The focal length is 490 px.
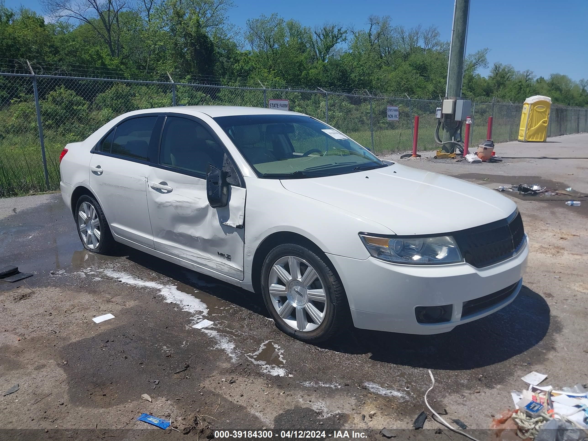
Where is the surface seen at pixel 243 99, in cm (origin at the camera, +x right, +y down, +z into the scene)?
(-159, -381, 1540)

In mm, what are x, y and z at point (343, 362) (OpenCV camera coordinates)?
(340, 969, 3318)

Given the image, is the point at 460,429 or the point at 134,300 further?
the point at 134,300

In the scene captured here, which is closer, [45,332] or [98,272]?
[45,332]

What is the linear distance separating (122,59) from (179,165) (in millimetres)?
35391

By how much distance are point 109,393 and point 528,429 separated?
2394 mm

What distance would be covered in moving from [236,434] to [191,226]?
2003 millimetres

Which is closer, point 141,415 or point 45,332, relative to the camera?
point 141,415

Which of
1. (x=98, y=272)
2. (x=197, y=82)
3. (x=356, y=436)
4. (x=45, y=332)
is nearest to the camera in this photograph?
(x=356, y=436)

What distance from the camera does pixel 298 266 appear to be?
3451 millimetres

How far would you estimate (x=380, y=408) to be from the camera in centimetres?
281

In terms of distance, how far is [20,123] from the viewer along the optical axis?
46.1 ft

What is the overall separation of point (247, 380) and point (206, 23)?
41.2 meters

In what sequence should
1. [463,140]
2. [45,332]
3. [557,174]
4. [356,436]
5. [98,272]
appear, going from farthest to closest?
1. [463,140]
2. [557,174]
3. [98,272]
4. [45,332]
5. [356,436]

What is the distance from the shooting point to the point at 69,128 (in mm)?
12852

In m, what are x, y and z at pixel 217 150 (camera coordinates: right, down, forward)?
(-0.65, -0.59, 4.15)

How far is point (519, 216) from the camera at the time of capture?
3.94 meters

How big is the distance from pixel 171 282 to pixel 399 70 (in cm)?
4544

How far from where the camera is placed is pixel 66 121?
13.2m

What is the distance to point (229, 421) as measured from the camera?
8.89 feet

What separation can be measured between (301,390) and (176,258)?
6.47 feet

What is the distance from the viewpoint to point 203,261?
4.16m

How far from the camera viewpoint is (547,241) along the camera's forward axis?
20.2 feet
